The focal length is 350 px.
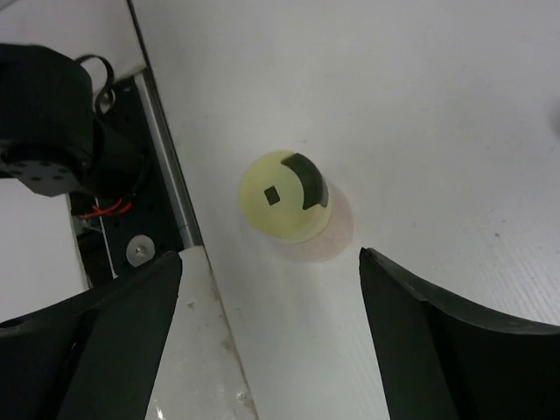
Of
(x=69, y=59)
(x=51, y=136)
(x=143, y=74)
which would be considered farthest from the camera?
(x=143, y=74)

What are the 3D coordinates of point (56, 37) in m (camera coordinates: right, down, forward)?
(-0.256, -0.199, 0.388)

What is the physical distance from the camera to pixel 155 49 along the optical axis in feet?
1.14

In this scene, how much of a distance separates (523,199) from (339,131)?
0.458 feet

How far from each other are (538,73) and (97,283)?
15.71 inches

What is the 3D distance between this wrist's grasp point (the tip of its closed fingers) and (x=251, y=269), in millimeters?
132

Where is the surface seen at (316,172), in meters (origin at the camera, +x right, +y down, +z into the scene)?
(0.017, -0.020, 0.172)

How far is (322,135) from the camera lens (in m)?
0.28

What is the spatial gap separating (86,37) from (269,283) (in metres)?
0.34

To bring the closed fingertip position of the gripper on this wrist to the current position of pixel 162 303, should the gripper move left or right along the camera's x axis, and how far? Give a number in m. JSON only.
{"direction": "left", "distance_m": 0.039}

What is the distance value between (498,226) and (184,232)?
241 mm

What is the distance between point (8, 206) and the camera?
0.35m

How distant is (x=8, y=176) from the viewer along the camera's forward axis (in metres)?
0.23

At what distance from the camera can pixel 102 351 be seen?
0.281 feet

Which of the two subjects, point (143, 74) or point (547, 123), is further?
point (143, 74)

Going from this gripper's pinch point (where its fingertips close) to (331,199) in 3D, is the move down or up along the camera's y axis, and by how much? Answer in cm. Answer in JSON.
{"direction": "up", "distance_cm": 2.9}

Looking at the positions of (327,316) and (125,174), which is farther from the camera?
(125,174)

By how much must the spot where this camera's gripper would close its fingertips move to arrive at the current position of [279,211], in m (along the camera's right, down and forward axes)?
(0.004, -0.020, 0.021)

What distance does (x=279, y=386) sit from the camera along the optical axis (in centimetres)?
25.4

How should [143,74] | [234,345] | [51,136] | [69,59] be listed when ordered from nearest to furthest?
[51,136] < [69,59] < [234,345] < [143,74]

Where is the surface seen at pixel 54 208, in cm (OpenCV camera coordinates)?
(-22.4, -0.4, 33.8)

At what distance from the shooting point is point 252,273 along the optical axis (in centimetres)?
27.6

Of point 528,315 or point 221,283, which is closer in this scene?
point 528,315

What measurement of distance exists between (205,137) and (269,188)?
6.48 inches

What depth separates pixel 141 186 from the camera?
31.3cm

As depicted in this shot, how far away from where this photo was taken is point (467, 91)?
0.26m

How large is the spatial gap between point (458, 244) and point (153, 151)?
0.27 metres
